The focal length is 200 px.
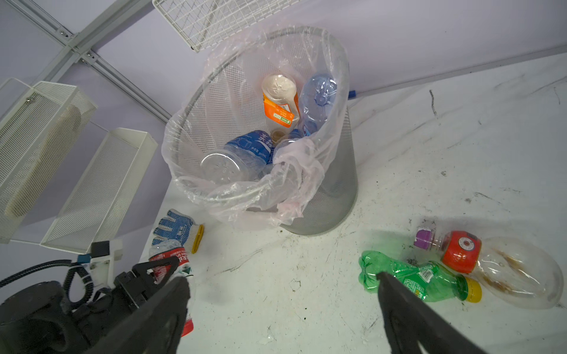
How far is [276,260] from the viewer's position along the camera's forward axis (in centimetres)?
44.1

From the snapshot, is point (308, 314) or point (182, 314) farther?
point (308, 314)

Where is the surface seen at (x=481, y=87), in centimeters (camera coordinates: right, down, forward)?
(41.3, -16.1, 40.9)

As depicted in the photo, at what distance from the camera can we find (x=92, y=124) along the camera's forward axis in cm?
59.2

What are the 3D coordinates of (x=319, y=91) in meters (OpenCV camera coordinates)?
(0.052, -0.100, 0.265)

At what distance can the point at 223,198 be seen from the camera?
0.20 meters

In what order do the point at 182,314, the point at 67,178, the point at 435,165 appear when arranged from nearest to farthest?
the point at 182,314, the point at 435,165, the point at 67,178

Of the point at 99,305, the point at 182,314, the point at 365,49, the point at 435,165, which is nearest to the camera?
the point at 182,314

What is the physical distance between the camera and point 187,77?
61.9cm

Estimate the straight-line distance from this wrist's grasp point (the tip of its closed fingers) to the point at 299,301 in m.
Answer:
0.35

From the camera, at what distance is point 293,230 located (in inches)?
16.11

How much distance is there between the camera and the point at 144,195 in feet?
2.29

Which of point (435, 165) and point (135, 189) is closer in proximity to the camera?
point (435, 165)

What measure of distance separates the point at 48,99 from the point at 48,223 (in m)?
0.29

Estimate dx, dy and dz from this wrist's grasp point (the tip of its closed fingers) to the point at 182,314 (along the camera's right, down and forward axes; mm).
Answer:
(-43, 10, -5)

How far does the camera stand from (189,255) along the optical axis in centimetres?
55.9

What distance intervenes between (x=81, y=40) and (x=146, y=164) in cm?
34.4

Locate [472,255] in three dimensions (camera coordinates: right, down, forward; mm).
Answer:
(260, 108, 269)

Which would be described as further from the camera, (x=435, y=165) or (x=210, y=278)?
(x=210, y=278)

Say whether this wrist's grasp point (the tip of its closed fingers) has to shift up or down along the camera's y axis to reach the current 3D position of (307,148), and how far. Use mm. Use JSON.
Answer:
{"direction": "up", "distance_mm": 69}

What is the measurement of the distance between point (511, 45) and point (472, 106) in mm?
145

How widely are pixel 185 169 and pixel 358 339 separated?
1.220 feet

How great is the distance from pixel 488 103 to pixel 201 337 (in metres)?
0.75

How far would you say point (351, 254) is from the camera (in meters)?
0.38

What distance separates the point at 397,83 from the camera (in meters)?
0.52

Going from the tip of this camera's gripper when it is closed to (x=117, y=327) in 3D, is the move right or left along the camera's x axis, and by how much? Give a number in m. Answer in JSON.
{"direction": "left", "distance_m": 0.053}

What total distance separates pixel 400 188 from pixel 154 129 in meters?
0.83
